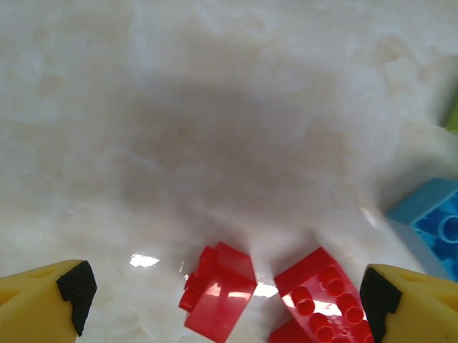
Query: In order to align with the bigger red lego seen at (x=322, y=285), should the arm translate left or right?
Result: Right
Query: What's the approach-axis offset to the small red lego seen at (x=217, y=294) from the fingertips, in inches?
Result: Approximately 0.5 inches
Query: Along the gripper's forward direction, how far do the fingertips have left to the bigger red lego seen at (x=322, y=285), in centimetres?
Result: Approximately 2.4 centimetres
